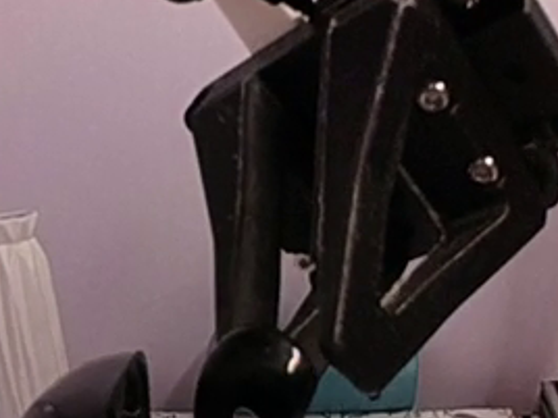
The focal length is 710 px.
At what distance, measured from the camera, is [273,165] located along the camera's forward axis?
0.515 feet

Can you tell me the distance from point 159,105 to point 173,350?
27.9 centimetres

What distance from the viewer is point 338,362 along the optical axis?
114mm

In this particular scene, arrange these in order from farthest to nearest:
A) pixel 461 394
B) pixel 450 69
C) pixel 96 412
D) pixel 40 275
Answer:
pixel 461 394 → pixel 40 275 → pixel 450 69 → pixel 96 412

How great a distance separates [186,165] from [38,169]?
0.181 meters

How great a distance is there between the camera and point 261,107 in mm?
164

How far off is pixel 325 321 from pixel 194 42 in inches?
25.83

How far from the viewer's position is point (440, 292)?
0.138 m

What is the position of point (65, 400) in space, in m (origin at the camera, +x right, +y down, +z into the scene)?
(-0.027, 0.024, 0.084)

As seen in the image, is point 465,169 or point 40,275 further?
point 40,275

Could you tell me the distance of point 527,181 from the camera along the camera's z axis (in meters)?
0.158

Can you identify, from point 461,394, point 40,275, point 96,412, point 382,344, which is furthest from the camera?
point 461,394

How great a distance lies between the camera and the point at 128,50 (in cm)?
74.8

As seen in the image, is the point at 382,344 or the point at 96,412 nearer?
the point at 96,412

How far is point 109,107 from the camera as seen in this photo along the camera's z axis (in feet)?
2.502

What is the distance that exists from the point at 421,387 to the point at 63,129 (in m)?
0.495

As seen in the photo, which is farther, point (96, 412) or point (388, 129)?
point (388, 129)

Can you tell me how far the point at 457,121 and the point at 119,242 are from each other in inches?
26.61

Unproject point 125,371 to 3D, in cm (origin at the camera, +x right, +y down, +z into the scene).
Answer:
(-2.1, 2.3, 9.6)

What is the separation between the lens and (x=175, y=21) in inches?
28.93

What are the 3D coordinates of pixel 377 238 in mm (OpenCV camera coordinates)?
(17, 5, 123)

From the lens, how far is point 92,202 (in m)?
0.785

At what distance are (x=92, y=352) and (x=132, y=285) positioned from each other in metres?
0.103
